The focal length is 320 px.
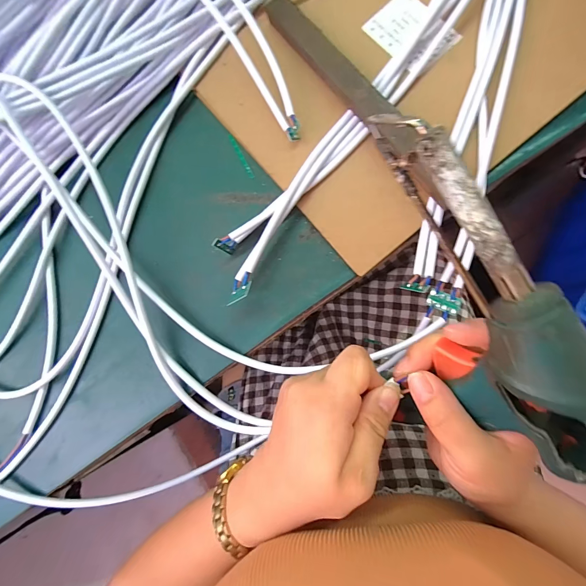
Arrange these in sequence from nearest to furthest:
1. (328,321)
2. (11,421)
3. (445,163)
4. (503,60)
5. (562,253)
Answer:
(445,163) < (503,60) < (11,421) < (328,321) < (562,253)

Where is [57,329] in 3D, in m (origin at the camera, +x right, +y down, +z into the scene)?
(-0.218, 0.033, 0.300)

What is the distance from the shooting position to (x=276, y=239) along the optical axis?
11.17 inches

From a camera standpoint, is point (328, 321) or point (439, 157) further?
point (328, 321)

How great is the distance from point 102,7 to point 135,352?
0.31 meters

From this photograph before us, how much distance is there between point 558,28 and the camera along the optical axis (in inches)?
10.18

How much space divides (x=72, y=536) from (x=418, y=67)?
807 mm

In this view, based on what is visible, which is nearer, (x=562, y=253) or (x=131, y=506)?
(x=131, y=506)

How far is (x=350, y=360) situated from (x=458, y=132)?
20.2cm

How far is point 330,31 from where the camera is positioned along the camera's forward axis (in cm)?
28.9

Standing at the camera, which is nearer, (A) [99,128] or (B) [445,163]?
(B) [445,163]

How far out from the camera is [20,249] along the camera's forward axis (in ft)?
1.01

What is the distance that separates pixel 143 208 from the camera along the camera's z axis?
0.30m

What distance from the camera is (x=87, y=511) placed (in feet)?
1.86

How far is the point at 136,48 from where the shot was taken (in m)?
0.31

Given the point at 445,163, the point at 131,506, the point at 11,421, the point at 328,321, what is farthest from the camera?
the point at 131,506

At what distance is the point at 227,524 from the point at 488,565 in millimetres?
157

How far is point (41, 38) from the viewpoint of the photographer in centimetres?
28.7

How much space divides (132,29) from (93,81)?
2.51 inches

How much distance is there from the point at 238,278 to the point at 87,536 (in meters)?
0.60

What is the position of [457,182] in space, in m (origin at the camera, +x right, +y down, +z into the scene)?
(0.070, -0.047, 0.139)

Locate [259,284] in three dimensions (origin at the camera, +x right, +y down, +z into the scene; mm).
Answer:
(-29, -7, 277)

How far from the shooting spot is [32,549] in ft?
1.62
